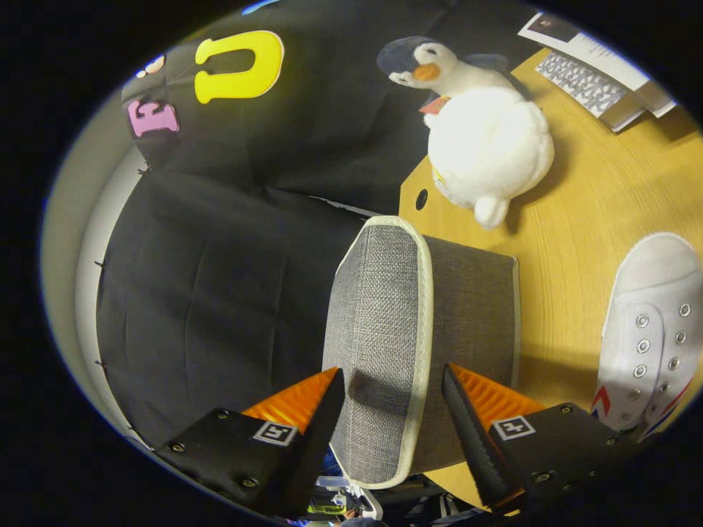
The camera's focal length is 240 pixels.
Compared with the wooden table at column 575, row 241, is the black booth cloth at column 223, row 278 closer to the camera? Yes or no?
No

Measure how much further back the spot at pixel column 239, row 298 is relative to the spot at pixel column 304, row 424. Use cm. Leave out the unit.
87.8

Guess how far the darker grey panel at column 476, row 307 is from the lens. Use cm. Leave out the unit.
18.5

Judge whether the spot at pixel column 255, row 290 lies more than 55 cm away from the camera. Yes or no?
Yes

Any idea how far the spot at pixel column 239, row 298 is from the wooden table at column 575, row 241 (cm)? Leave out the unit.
107.9

